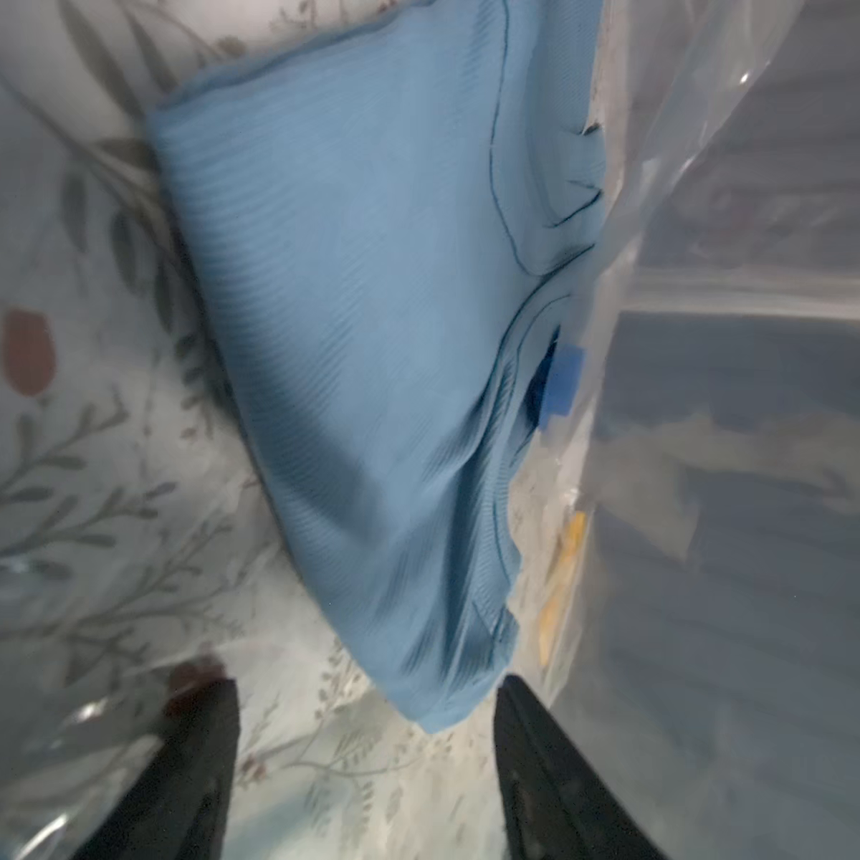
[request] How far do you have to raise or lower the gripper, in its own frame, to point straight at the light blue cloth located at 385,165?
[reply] 8.9cm up
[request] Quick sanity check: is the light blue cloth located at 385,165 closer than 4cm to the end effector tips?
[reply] nope
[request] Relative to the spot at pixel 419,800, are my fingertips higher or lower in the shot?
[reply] higher
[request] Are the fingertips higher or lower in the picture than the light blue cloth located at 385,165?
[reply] lower
